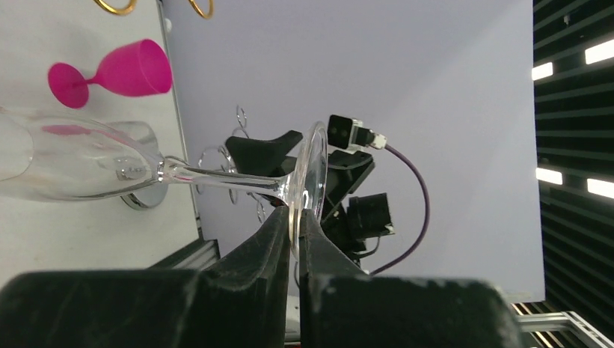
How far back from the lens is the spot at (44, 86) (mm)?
492
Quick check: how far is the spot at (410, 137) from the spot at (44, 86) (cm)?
79.0
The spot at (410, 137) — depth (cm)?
88.1
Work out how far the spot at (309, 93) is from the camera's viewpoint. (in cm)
88.9
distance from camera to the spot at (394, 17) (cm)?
84.0
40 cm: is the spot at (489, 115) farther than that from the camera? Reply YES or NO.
YES
